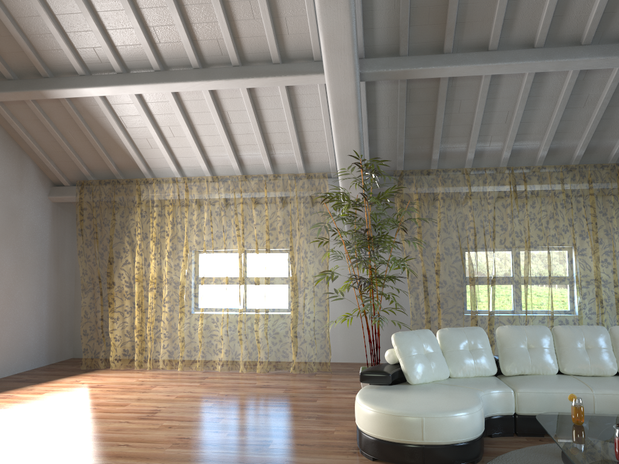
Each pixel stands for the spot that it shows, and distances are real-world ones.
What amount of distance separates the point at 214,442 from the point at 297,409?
1141 millimetres

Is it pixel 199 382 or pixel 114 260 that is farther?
pixel 114 260

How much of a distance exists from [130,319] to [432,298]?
9147 millimetres

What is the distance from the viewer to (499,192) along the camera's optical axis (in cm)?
1222

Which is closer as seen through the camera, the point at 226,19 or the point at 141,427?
the point at 141,427

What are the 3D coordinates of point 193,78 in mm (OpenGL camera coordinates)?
(-1202, 1589, -5536)

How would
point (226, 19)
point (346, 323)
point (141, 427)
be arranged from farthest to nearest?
point (346, 323) > point (226, 19) > point (141, 427)

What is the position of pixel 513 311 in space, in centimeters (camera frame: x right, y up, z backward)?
(399, -156, -1049)

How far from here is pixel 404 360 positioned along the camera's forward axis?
14.2 ft

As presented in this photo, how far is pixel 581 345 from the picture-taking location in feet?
15.1

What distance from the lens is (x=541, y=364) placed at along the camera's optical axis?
179 inches

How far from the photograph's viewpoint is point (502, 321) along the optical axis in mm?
11517

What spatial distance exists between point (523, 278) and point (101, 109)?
9.25 m

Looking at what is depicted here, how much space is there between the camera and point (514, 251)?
1123 cm

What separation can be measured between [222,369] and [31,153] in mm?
8600

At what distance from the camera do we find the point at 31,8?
5165mm

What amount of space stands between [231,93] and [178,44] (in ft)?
2.63

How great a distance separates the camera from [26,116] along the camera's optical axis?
6535 millimetres

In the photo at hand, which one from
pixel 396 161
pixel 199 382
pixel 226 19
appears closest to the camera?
pixel 226 19

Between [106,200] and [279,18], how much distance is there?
1322 cm

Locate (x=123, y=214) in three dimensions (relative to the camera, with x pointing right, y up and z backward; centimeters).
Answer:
(-584, 56, -1684)

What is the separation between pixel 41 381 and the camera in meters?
6.40
